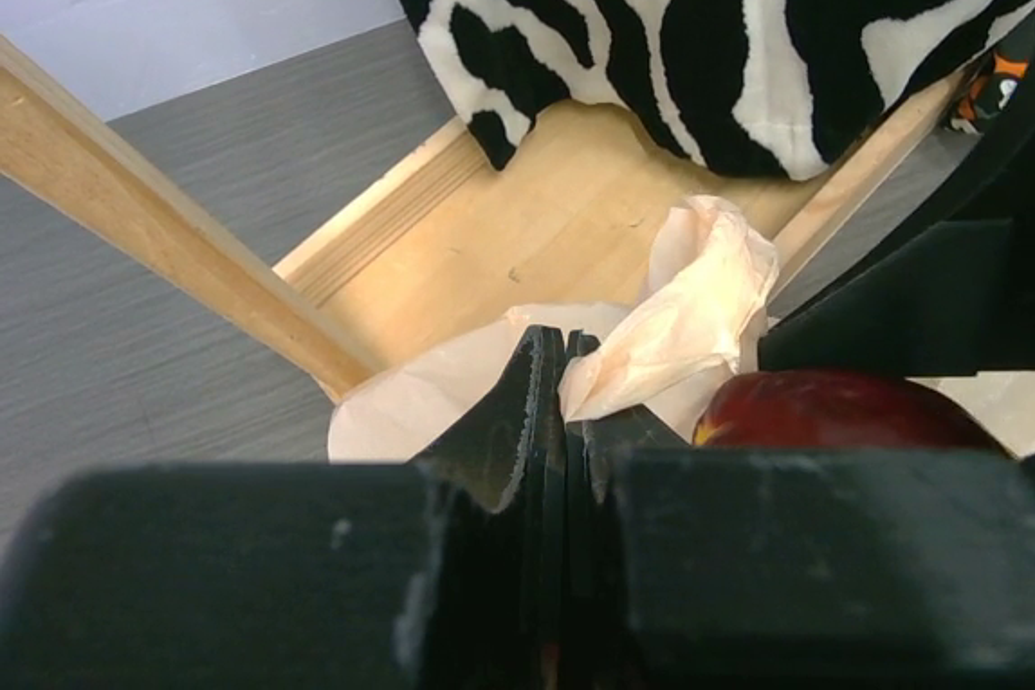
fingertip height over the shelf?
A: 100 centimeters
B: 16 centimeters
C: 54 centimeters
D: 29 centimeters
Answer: D: 29 centimeters
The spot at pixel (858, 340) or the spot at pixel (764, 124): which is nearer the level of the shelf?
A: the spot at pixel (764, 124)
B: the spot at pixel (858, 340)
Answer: A: the spot at pixel (764, 124)
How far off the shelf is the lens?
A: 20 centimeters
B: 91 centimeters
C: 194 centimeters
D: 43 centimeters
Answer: D: 43 centimeters
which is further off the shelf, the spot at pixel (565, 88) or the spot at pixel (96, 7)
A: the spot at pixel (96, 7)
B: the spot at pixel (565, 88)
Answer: A: the spot at pixel (96, 7)
